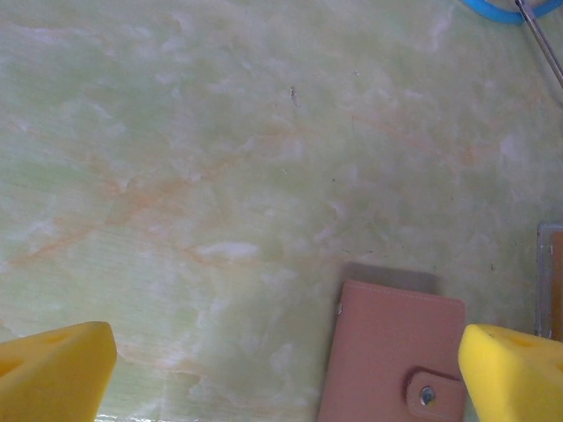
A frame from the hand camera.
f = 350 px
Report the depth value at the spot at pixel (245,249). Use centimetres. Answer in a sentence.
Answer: Relative to the camera, the spot at pixel (245,249) sits at a depth of 17.5 cm.
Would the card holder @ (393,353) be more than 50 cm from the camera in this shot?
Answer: No
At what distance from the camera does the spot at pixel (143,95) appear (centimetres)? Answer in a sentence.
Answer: In camera coordinates, the spot at pixel (143,95) has a depth of 16.0 cm.
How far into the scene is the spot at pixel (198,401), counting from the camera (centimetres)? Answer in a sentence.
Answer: The spot at pixel (198,401) appears at a camera distance of 16.3 cm.
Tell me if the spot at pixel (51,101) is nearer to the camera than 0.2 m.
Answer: Yes
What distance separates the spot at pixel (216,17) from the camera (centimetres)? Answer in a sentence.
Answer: In camera coordinates, the spot at pixel (216,17) has a depth of 17.5 cm.
